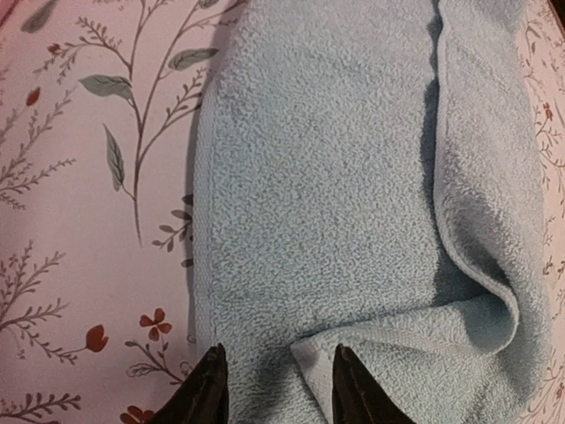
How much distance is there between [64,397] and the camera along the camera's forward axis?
0.087 m

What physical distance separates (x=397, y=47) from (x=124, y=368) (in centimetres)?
20.5

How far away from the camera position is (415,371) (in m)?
0.116

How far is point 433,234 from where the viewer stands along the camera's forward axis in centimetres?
13.1

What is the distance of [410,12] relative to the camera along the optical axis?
154 mm

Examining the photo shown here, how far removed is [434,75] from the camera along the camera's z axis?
146 millimetres

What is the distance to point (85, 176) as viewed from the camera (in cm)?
10.3

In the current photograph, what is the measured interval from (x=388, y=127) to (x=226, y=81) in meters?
0.078

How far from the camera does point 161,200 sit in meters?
0.109

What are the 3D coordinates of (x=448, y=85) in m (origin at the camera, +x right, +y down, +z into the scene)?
(0.094, -0.069, 0.141)

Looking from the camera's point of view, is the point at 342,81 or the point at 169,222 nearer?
the point at 169,222

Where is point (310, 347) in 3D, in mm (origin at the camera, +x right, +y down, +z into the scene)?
(12, 54, 107)

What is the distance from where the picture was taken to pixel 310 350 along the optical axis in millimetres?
107

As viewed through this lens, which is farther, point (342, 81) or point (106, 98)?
point (342, 81)

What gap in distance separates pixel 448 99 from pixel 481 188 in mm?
54

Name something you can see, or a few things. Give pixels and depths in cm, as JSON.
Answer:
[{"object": "towel", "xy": [335, 177], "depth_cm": 12.5}]

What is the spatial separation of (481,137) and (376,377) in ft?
0.415
